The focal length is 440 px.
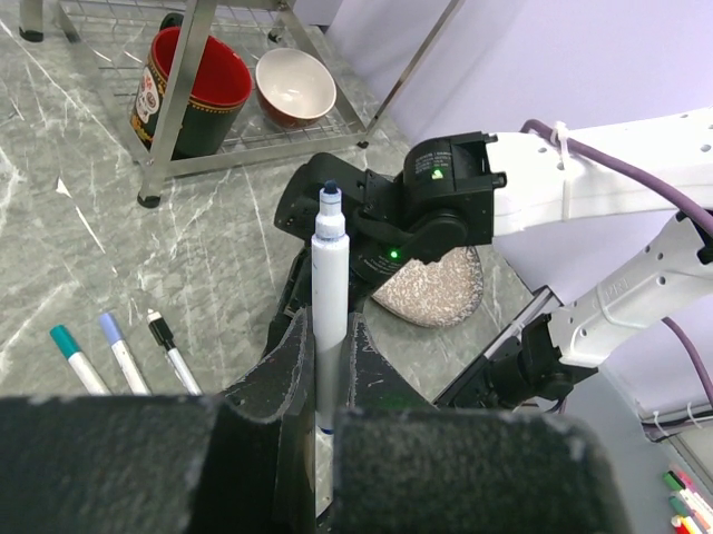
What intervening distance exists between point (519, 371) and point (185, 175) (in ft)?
1.60

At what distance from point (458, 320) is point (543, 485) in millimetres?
612

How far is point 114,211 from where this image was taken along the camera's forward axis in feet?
1.52

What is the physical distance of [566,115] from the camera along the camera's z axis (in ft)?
2.31

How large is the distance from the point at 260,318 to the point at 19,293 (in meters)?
0.22

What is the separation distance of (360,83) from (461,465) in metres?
0.93

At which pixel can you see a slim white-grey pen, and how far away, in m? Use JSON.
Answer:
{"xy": [331, 268], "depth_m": 0.106}

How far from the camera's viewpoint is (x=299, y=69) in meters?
0.63

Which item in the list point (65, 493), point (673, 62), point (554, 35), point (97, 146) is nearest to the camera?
point (65, 493)

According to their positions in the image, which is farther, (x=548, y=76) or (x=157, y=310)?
(x=548, y=76)

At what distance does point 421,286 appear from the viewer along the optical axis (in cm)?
63.7

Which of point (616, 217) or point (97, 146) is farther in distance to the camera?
point (616, 217)

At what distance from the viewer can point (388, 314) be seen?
1.925ft

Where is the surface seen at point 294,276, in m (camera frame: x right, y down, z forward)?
(-0.061, 0.007, 0.439)

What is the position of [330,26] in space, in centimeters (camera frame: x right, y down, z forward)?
(-5.3, -53.0, 94.0)

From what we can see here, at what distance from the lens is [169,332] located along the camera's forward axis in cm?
42.2

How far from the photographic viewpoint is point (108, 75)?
0.55m

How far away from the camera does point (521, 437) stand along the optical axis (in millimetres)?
32
